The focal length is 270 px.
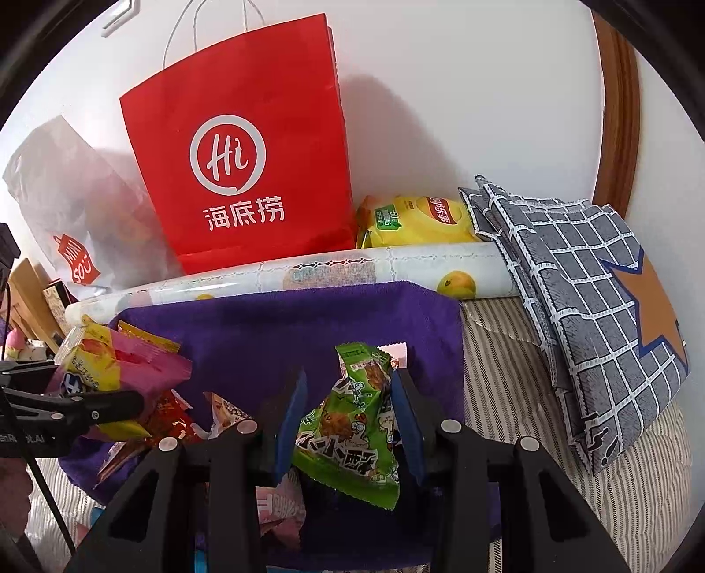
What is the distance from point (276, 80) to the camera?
15.9 centimetres

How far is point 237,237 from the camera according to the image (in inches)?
10.81

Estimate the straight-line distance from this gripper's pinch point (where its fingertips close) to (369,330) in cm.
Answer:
10.0

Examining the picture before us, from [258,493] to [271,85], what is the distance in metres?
0.277

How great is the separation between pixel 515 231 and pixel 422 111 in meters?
0.209

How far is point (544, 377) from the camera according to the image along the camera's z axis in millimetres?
184

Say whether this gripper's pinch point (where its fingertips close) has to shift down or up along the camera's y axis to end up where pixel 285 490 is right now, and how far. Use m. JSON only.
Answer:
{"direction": "down", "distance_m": 0.055}

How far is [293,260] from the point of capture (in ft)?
0.823

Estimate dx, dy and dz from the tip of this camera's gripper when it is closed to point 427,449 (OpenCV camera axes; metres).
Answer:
(0.022, 0.005, -0.060)

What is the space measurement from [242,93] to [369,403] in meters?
0.251

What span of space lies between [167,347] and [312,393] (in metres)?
0.157

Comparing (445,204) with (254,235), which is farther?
(445,204)

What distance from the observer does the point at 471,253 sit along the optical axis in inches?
9.56

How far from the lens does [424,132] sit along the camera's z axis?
11.65 inches

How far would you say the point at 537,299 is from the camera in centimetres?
19.7

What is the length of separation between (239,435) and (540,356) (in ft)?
0.807

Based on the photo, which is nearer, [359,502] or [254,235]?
[359,502]

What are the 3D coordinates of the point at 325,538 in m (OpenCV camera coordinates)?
(-0.013, 0.139, 0.118)

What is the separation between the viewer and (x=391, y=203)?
31.4 centimetres

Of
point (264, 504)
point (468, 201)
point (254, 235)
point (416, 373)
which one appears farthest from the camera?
point (468, 201)

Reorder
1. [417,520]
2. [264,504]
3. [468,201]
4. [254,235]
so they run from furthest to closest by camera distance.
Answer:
[468,201]
[254,235]
[417,520]
[264,504]

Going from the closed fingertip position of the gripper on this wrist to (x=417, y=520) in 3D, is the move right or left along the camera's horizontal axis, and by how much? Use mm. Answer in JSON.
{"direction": "right", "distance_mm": 40}

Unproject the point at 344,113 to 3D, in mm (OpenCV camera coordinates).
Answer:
(-4, -247, 283)

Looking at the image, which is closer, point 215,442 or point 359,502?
point 215,442

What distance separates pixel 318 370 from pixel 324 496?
98 millimetres

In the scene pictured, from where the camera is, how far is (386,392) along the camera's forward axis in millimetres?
117

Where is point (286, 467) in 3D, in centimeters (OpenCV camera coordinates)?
(-2.0, 5.1, 7.4)
